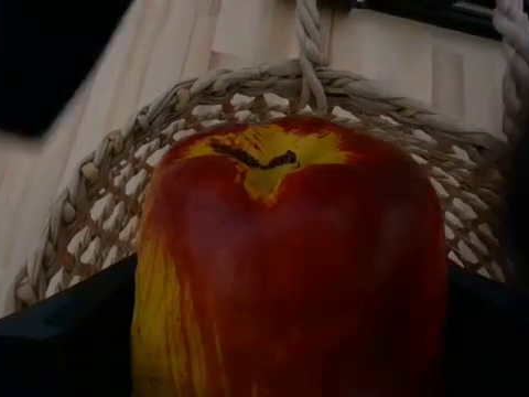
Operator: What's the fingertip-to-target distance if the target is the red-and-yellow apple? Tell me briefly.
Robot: approx 4.8 cm
